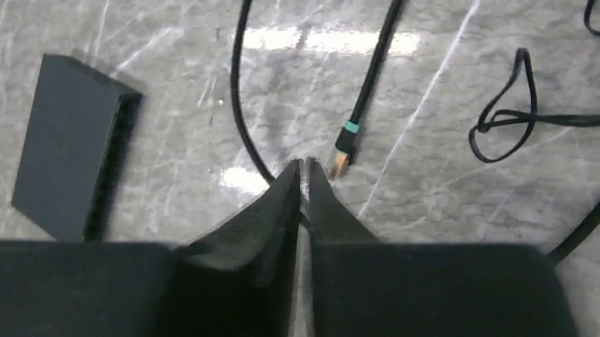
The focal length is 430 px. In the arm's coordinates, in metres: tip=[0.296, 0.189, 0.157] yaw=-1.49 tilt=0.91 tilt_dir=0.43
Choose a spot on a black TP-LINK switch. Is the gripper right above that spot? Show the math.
Black TP-LINK switch: at (84, 112)
Spot straight below the gripper: (402, 137)
Offset right in the image ≈ -0.271 m
Offset up in the image ≈ 0.014 m
Image right, in the arm's axes = (cos(yaw), sin(yaw)) = (cos(-1.49), sin(-1.49)) = (0.081, -0.997)
Image up, in the arm's axes = (-sin(yaw), cos(yaw)) = (0.997, 0.081)
Move = offset right * image right + offset up * image up = -0.271 * (0.081, -0.997) + 0.014 * (0.997, 0.081) = (-0.008, 0.271) m
New position = tip + move = (0.296, 0.189) + (-0.008, 0.271) = (0.288, 0.460) m
Length of the move = sqrt((-0.008)^2 + 0.271^2) = 0.271 m
Lined up (within 0.02 m)? 0.271 >= 0.02, so no
